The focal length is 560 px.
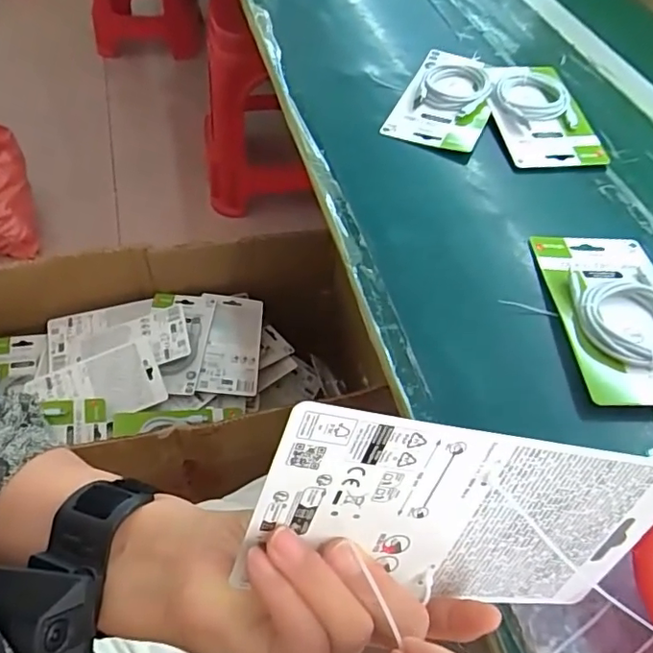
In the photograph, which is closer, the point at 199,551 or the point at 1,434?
the point at 199,551

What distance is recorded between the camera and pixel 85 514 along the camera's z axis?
261mm

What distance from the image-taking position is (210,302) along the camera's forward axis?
2.941 ft

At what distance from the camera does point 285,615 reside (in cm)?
20.6

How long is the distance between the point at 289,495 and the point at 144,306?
737mm

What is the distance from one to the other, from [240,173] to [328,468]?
1.455 metres

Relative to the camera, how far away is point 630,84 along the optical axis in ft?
2.251

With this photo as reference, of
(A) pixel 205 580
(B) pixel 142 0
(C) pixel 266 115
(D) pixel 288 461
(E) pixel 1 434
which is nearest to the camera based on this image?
(D) pixel 288 461

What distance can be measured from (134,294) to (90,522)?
0.671 m

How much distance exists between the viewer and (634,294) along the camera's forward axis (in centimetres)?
44.2

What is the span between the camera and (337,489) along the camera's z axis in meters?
0.209

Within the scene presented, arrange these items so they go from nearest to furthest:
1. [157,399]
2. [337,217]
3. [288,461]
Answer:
[288,461], [337,217], [157,399]

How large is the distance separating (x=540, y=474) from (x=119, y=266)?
738 mm

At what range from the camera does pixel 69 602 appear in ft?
0.720

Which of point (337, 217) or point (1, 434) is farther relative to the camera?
point (337, 217)

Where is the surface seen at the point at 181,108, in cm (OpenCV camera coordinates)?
(-47.0, -70.5, 179.5)

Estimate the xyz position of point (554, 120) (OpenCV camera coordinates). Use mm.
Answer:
(246, -222, 600)

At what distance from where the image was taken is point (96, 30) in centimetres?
211.7

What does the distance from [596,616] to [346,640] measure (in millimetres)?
172

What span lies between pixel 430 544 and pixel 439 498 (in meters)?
0.028

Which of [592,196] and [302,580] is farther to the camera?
[592,196]

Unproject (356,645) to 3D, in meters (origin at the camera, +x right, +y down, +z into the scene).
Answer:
(0.012, 0.123, 0.214)

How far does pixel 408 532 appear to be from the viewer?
22.7 centimetres
